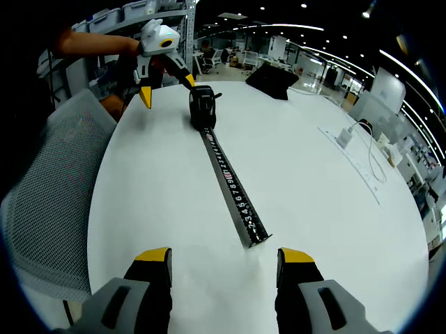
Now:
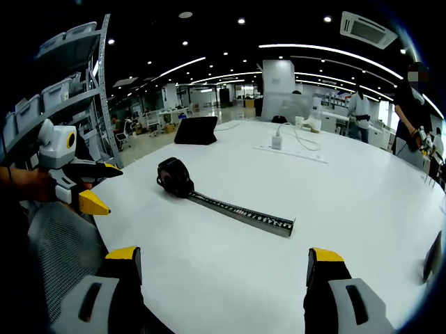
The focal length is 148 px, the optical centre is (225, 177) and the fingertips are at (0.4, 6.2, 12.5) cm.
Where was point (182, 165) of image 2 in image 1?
[208, 97]
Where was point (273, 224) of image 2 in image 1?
[244, 218]
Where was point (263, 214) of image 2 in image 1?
[246, 198]
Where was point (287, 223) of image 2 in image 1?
[259, 233]
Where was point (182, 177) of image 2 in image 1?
[203, 108]
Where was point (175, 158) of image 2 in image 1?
[209, 88]
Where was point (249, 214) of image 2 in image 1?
[233, 185]
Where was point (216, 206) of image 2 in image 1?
[214, 154]
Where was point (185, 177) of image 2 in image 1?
[206, 109]
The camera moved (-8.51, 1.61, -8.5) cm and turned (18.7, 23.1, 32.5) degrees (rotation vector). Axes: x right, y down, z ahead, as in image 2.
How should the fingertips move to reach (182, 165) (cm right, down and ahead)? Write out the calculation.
In image 1: (208, 97)
Lens distortion: large, but it has little effect on this depth
Without the rotation = (208, 97) rotated by (-18.7, -23.1, -32.5) degrees = (116, 181)
Parallax in x = 116 - 182 = -66 px
Pixels from centre = 116 - 225 = -109 px
Depth = (focal length * move right - pixels from centre * move ahead) / parallax = (148 * (-8.51) - (-109) * (-8.5)) / (-66) = (-1259.48 - 926.5) / (-66) = -2185.98 / (-66) = 33.1 cm
Right of the camera: about -9.9 cm
Down from the camera: about -2.8 cm
From the fingertips = (right, down, depth) - fingertips = (-9.9, -2.8, 33.1) - (0.4, 6.2, 12.5) = (-10.3, -9.0, 20.6) cm
Between the fingers? no
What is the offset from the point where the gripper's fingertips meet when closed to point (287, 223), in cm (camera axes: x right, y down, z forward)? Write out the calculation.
In image 1: (259, 233)
Lens distortion: too large to triangulate
Depth: about 22.6 cm
Right of the camera: about 10.7 cm
Down from the camera: about 7.8 cm
From the fingertips = (right, down, depth) - fingertips = (10.7, 7.8, 22.6) - (0.4, 6.2, 12.5) = (10.3, 1.6, 10.1) cm
Between the fingers? no
